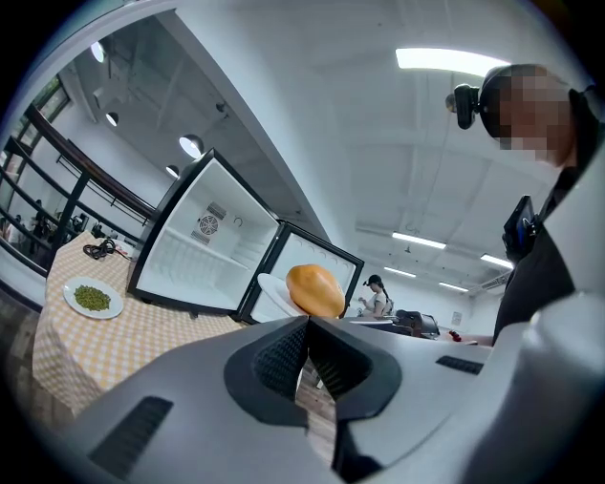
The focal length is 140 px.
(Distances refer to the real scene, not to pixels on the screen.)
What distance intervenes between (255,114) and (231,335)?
1.658 metres

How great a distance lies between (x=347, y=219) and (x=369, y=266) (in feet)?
10.039

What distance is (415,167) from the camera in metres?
2.116

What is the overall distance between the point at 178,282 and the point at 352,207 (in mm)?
3888

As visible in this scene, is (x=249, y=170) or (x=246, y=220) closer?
(x=246, y=220)

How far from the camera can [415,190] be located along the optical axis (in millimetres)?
2493

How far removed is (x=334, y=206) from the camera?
284.9 centimetres

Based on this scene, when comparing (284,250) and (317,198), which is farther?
(317,198)

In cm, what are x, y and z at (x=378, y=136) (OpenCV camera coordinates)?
(130.2, -184.2, 201.4)

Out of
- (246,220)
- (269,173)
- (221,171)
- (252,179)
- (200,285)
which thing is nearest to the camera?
(221,171)

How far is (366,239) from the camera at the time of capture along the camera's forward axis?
14.789 feet

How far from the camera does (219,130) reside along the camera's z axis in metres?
2.234

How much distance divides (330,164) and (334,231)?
4.593ft

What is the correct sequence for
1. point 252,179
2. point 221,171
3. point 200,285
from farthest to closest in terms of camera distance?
point 252,179 → point 200,285 → point 221,171

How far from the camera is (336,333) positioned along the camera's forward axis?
77 millimetres

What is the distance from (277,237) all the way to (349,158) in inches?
112.88

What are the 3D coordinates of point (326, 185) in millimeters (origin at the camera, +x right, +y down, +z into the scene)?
(418, -997, 2427)

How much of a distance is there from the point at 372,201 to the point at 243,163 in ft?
10.689

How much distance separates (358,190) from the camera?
3254 mm

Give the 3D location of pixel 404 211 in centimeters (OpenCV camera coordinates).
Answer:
(252.4, -76.7, 308.3)

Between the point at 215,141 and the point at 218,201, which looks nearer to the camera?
the point at 218,201

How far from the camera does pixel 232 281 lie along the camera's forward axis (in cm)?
61.4

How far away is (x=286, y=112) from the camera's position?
132.2cm
